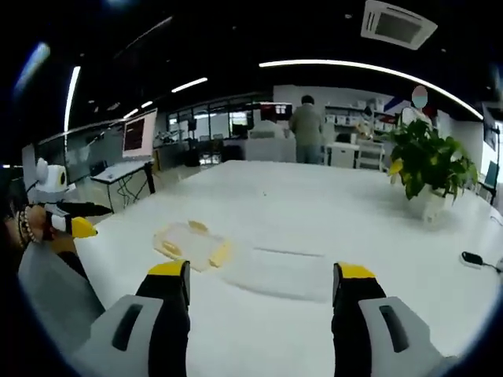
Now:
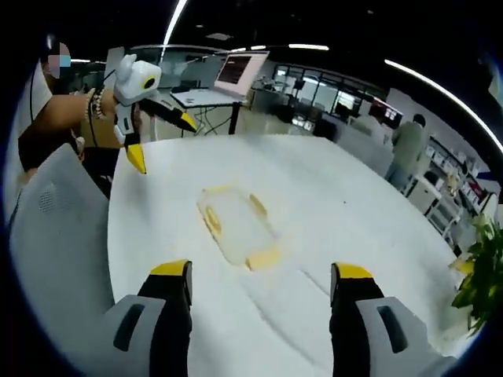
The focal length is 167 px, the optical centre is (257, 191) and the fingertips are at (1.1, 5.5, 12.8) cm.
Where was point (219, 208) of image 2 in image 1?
[172, 239]
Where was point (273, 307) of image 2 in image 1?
[248, 280]
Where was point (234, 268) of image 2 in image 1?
[204, 272]
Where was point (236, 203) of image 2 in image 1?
[183, 233]
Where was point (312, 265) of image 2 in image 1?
[261, 242]
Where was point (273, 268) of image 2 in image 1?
[233, 257]
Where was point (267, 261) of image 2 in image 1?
[225, 254]
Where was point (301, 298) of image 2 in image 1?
[266, 265]
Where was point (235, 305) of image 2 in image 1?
[220, 293]
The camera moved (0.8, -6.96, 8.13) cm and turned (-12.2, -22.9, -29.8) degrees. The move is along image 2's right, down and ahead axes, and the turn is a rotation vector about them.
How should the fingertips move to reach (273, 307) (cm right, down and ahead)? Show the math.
Match in image 1: (248, 280)
Lens distortion: too large to triangulate
Depth by eye ≈ 19.6 cm
Right of the camera ≈ 2.3 cm
Down from the camera ≈ 16.7 cm
Offset = (right, down, depth) − fingertips = (2.3, 16.7, 19.6) − (1.1, 5.5, 12.8) = (1.2, 11.2, 6.8) cm
Between the fingers? no
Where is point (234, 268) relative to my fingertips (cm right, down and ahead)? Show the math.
Match in image 1: (204, 272)
Lens distortion: noticeable, but triangulation still works here
Corrected for the turn = (204, 272) rotated by (12.2, 22.9, 29.8) degrees = (251, 213)
Parallax in y = 213 − 268 = -55 px
Pixels from centre = 213 − 191 = 22 px
Depth = (focal length × move down − pixels from centre × move ahead) ÷ parallax = (167 × (-6.96) − 22 × 8.13) ÷ (-55) = (-1162.32 − 178.86) ÷ (-55) = -1341.18 ÷ (-55) = 24.4 cm
Right of the camera ≈ -3.7 cm
Down from the camera ≈ 12.3 cm
Offset = (right, down, depth) − fingertips = (-3.7, 12.3, 24.4) − (1.1, 5.5, 12.8) = (-4.8, 6.8, 11.6) cm
Between the fingers? no
